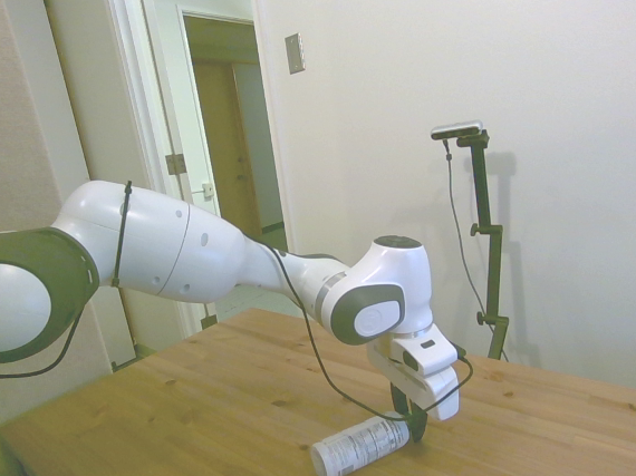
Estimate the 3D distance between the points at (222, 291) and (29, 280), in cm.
18.9
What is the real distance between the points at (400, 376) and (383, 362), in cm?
4.8
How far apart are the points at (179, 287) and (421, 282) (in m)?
0.32
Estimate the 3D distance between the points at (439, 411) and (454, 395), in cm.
3.2
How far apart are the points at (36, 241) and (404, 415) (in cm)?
60.3
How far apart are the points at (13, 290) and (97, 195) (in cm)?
12.1
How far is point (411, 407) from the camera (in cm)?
69.8
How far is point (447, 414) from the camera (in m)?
0.61
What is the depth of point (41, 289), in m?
0.35
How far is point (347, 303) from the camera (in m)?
0.56
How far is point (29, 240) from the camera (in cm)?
35.7
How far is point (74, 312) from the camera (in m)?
0.38
